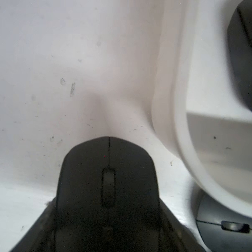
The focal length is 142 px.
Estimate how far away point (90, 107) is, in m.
0.13
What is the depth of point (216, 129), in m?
0.13
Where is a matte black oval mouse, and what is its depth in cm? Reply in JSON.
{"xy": [108, 174], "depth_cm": 7.4}
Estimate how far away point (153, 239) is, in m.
0.07
